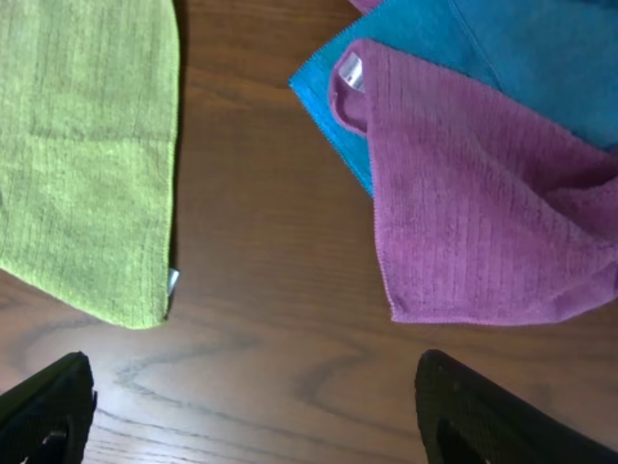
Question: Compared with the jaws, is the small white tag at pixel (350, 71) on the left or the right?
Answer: right

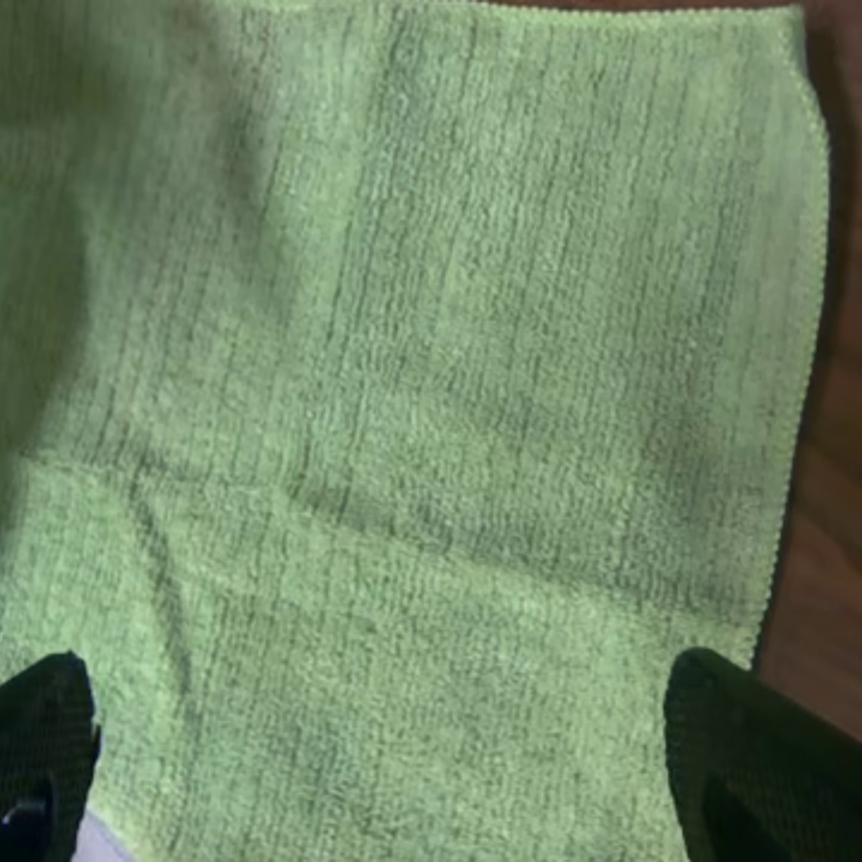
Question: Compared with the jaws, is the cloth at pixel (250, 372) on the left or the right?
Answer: left

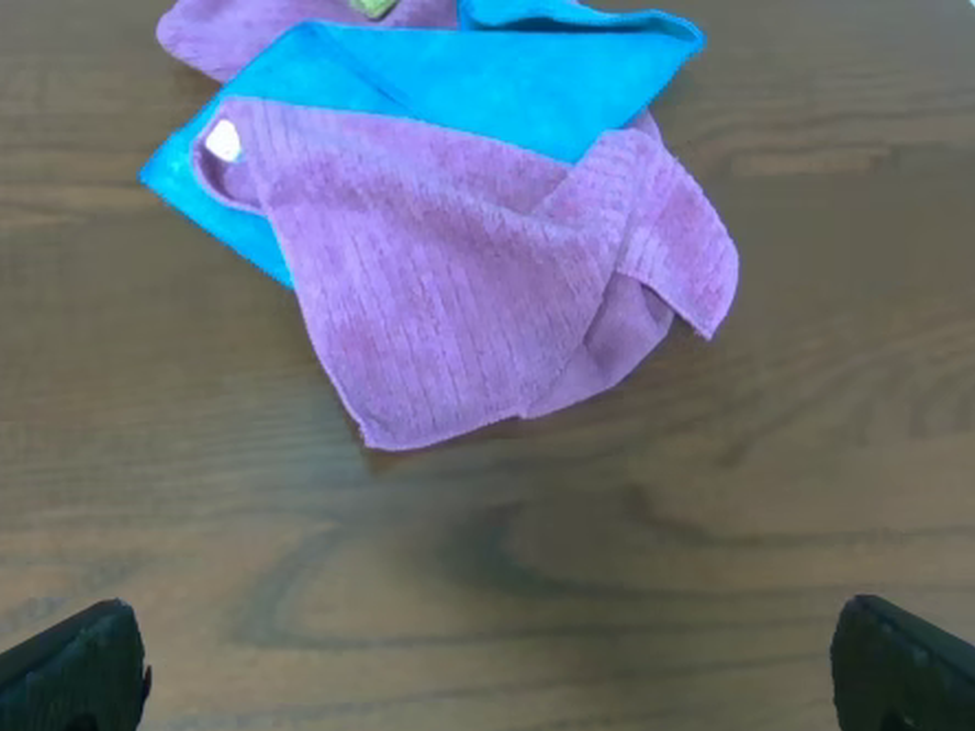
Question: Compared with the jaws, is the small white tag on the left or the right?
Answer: left

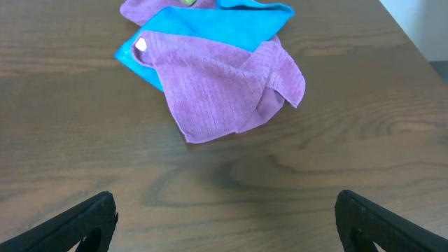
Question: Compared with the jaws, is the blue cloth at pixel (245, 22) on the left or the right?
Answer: right

